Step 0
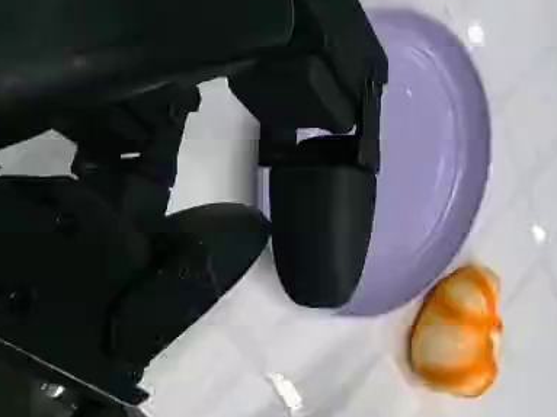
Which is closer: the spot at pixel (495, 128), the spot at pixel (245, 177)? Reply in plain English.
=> I'd say the spot at pixel (245, 177).
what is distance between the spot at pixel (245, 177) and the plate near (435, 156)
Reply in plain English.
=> Straight line: 15.6 cm.
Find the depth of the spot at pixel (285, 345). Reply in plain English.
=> Approximately 37.4 cm.
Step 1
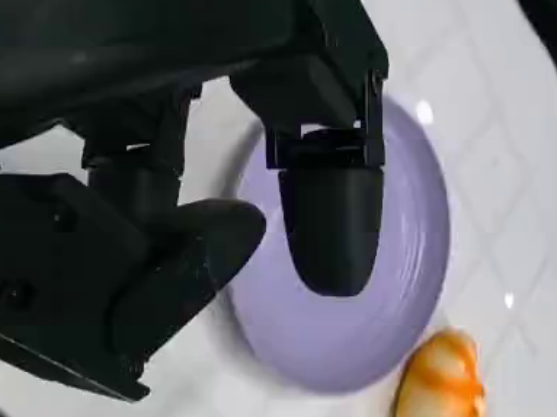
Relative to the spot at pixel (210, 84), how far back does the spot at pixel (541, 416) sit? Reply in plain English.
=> 24.9 cm more distance.
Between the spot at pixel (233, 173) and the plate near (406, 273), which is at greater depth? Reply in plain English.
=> Looks like the plate near (406, 273).
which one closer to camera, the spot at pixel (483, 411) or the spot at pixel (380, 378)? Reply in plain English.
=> Closer: the spot at pixel (380, 378)
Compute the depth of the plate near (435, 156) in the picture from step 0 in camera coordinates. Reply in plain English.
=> Depth: 41.0 cm.
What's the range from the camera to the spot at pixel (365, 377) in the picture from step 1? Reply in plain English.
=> Around 38.2 cm.
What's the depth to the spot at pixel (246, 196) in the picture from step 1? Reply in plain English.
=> About 33.7 cm from the camera.
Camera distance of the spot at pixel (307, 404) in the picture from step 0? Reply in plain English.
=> 39.6 cm, roughly.
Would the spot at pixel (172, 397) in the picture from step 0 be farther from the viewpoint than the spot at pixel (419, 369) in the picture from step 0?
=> nope
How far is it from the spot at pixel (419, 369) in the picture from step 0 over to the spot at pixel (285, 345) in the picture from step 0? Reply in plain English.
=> It's about 12.5 cm.
